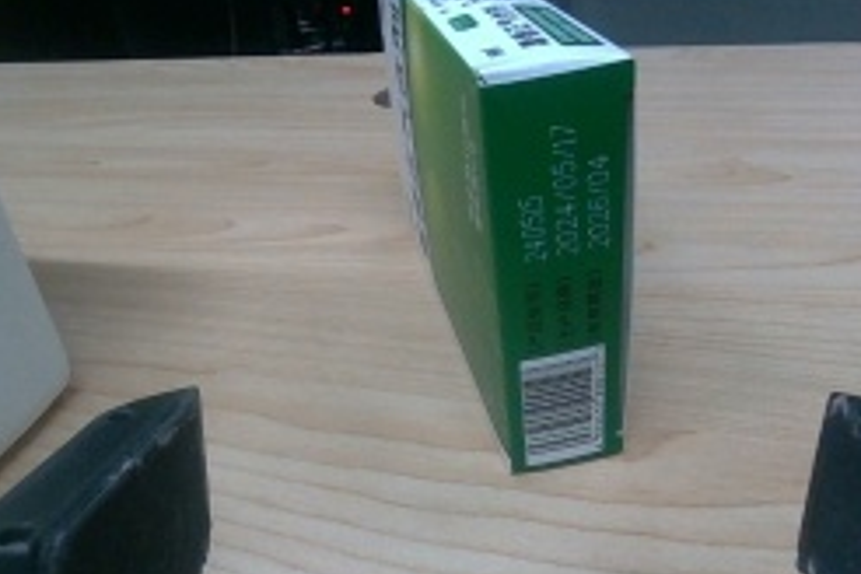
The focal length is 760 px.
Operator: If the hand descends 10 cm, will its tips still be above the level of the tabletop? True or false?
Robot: False
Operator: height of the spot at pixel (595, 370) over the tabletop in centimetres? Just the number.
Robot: 2.8
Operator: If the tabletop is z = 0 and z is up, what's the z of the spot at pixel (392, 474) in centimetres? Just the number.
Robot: 0.0
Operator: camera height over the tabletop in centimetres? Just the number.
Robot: 12.9
